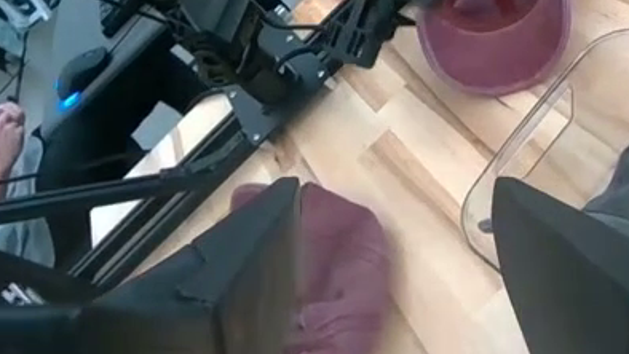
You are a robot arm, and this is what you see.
in the photo, which way should the gripper shift sideways to get in line with the cloth at (344, 246)? -> left
If the hat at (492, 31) stays put, does the gripper need to shift left to align with it? -> Nope.
in the photo, does the hat have to go down or up to get to the cloth at (344, 246)? -> down
